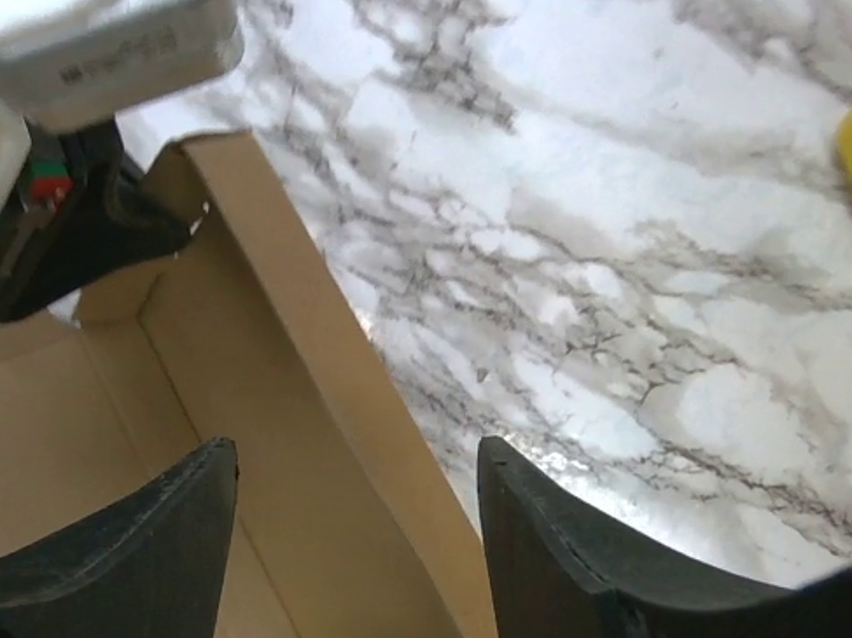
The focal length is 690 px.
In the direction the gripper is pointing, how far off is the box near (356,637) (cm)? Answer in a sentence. The approach depth from the fingertips to the box is about 1.3 cm.
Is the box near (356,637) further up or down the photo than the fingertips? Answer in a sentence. The box near (356,637) is further down in the photo.
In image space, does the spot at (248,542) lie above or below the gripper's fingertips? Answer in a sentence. In the frame, the spot at (248,542) is below the gripper's fingertips.
